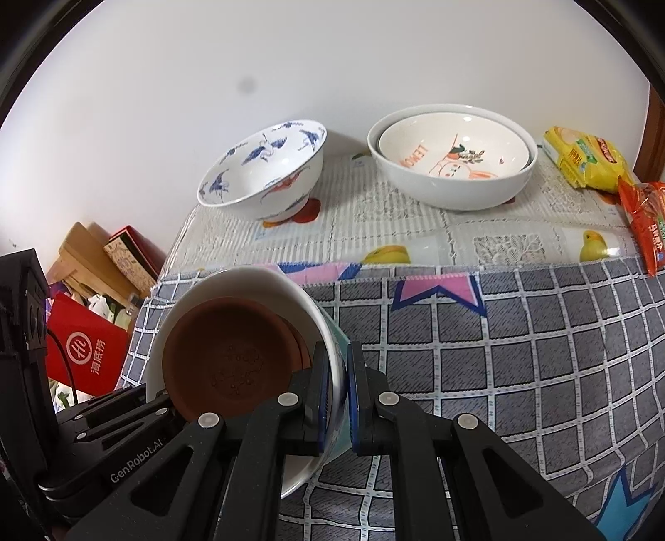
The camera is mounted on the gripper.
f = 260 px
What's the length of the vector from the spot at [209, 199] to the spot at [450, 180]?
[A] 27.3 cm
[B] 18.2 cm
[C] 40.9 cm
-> A
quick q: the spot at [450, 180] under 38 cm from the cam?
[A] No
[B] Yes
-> B
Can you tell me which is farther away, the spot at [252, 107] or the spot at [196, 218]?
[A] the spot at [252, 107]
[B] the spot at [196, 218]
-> B
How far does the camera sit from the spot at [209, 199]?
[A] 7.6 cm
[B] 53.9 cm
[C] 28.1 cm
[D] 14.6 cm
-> C
